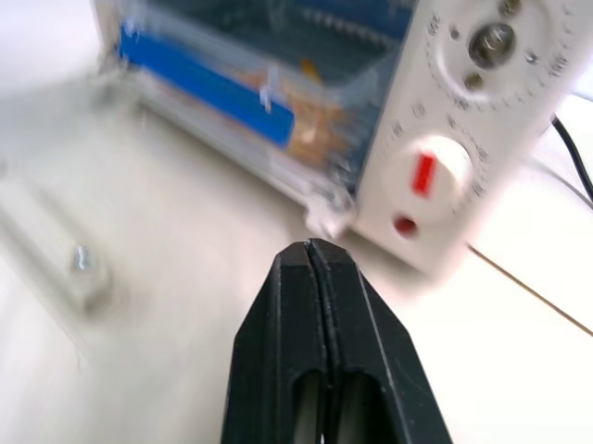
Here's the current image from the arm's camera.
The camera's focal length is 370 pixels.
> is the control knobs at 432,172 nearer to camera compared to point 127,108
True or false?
true
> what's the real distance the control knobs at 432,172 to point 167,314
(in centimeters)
14.8 cm
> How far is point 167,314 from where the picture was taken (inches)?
7.4 in
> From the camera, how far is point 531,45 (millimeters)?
127 mm
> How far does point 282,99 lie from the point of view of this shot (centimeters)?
19.9 cm
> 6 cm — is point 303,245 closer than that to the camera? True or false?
false
